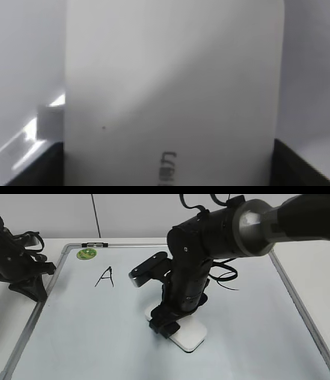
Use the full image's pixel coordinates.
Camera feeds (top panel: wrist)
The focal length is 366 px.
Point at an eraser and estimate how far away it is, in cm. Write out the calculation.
Location: (171, 94)
Edge pixels: (65, 116), (275, 119)
Size in pixels = √((275 − 65)² + (119 − 116)²) = 210 px
Physical size ≈ 6.0 cm
Distance from the camera = focal length × physical size / size in pixels = 366 × 6.0 / 210 = 10.5 cm
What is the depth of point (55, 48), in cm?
14.6
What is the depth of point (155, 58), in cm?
10.3
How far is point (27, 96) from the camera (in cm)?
15.0
